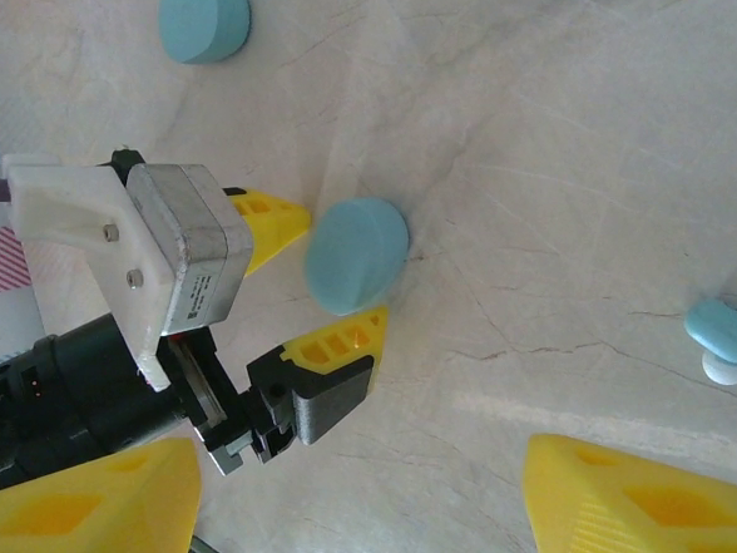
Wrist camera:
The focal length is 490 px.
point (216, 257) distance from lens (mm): 136
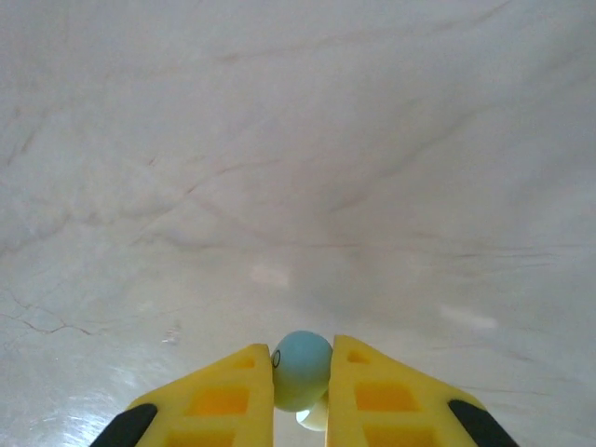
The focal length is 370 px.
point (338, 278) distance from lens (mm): 104
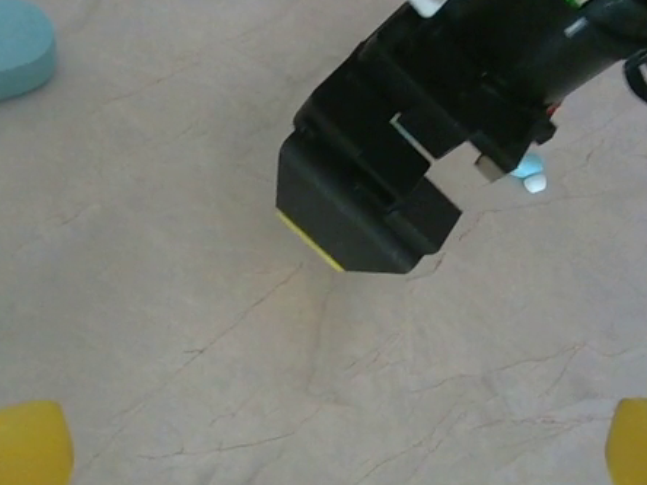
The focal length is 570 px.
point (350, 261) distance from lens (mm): 209
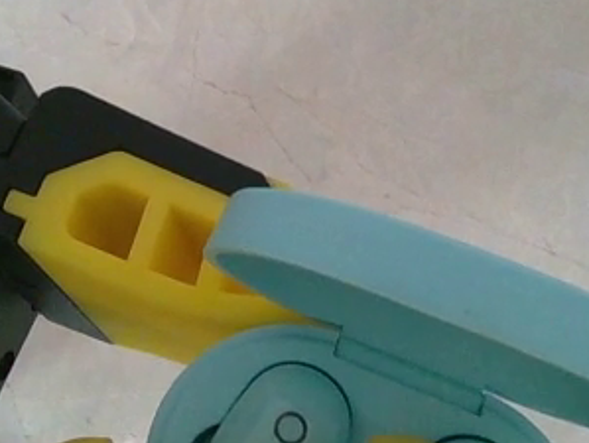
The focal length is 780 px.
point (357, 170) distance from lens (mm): 377
